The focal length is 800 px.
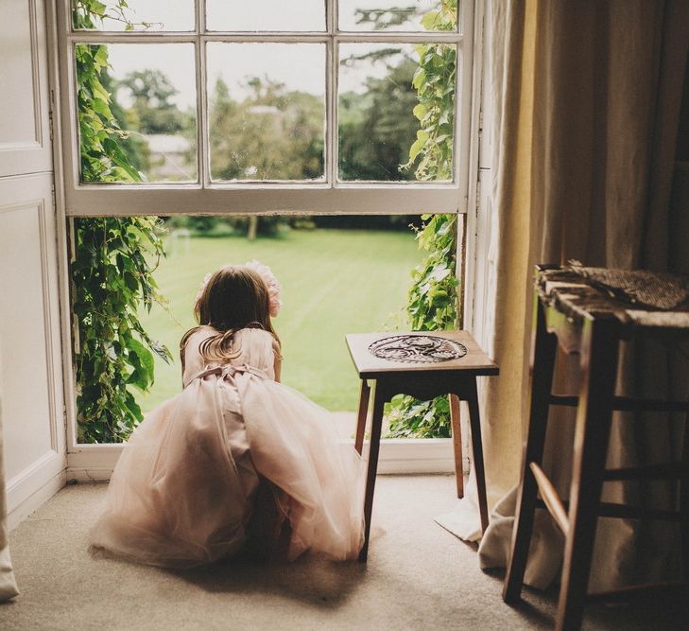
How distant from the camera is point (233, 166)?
2703 millimetres

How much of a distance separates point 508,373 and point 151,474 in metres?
1.07

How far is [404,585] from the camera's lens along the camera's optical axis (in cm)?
213

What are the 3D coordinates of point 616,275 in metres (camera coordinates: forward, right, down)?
(1.76, 0.60, -0.09)

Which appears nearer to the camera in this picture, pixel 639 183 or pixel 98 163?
pixel 639 183

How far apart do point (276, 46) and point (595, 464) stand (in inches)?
69.0

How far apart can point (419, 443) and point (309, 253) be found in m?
4.05

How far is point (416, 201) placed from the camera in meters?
2.71

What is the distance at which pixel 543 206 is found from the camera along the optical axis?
6.91 ft

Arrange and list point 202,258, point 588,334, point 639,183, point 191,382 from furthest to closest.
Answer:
point 202,258, point 191,382, point 639,183, point 588,334

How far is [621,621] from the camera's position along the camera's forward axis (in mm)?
1953

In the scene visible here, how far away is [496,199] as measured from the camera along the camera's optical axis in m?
2.23

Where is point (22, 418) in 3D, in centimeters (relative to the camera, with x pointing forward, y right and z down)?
(246, -100, 32)

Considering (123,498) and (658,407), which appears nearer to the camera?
(658,407)

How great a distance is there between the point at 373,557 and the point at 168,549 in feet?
1.90

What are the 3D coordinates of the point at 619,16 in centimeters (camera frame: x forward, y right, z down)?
(198, 68, -74)

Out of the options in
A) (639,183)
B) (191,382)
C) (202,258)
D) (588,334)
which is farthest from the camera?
(202,258)

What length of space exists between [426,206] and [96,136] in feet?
3.75

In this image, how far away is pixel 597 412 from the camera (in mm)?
1538

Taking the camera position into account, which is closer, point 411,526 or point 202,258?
point 411,526

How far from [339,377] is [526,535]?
328 cm

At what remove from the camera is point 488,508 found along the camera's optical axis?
7.82ft

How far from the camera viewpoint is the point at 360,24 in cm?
262
